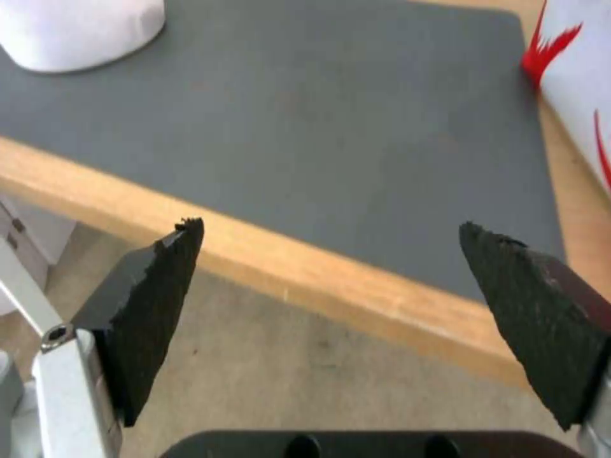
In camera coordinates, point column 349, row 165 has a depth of 30 cm.
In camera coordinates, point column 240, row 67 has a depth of 41 cm.
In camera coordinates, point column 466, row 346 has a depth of 21 cm.
